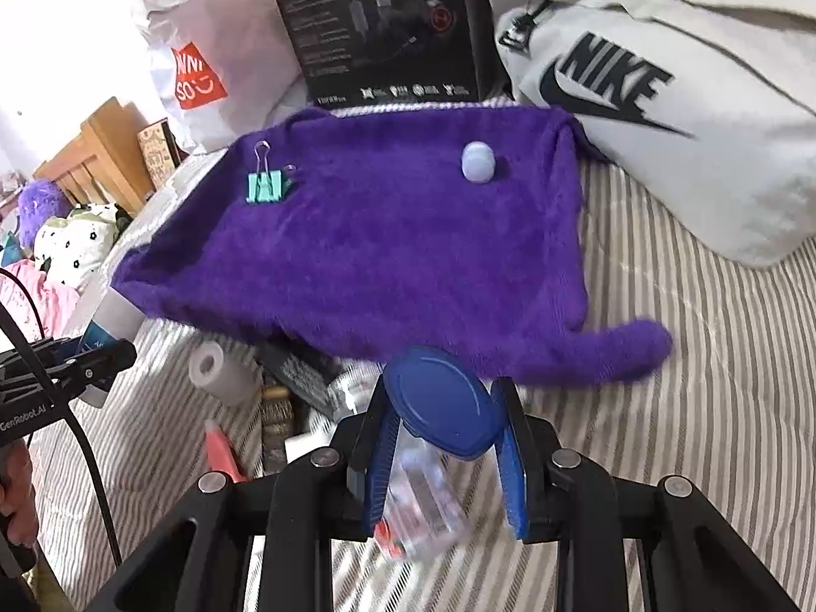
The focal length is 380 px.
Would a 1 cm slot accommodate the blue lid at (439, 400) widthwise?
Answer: No
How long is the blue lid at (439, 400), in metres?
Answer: 0.03 m
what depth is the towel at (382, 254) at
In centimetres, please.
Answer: 24 cm
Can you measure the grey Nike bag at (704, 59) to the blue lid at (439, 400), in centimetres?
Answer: 22 cm
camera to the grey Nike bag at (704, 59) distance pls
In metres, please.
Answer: 0.14 m
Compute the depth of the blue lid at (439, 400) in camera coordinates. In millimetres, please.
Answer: 95 mm
